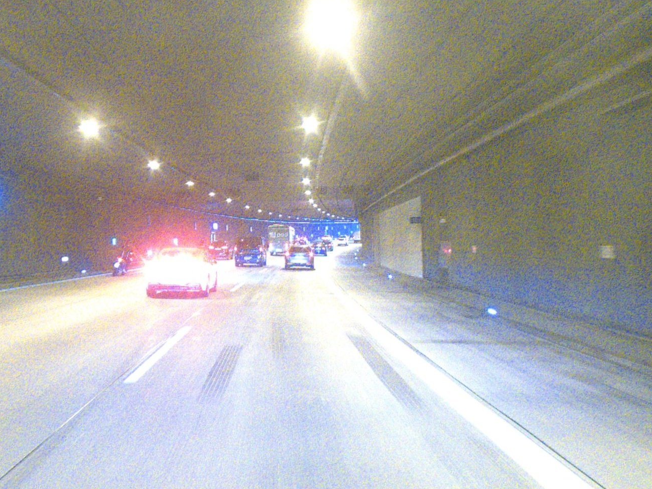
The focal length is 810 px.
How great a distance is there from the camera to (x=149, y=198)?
189 feet

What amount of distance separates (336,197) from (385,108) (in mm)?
47892

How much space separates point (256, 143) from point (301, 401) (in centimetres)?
2276

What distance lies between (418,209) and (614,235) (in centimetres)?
2070

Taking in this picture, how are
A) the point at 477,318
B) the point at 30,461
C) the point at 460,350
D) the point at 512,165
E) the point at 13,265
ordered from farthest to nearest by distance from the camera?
the point at 13,265
the point at 512,165
the point at 477,318
the point at 460,350
the point at 30,461

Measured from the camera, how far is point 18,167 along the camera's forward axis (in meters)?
31.7

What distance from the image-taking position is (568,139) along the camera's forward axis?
16.0m

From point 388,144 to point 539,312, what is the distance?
15767mm

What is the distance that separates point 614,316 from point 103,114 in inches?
575

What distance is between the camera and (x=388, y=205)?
47042mm

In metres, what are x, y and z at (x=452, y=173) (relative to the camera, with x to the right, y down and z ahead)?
(4.16, -2.24, 27.14)

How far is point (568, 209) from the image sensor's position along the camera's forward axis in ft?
53.0

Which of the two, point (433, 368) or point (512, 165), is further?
point (512, 165)

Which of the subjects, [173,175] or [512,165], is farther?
[173,175]

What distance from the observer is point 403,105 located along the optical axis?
22668 millimetres

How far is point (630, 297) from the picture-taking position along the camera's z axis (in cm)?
1338

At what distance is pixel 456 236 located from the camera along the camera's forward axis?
1053 inches

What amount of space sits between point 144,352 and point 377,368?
11.0 feet

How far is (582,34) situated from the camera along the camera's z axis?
13.2 meters

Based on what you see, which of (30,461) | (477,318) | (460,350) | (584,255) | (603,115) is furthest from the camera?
(477,318)

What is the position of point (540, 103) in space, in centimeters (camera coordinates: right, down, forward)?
(428, -269, 1654)

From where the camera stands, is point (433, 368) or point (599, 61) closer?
point (433, 368)

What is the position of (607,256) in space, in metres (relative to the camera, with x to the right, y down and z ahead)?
(4.84, 0.21, 14.28)
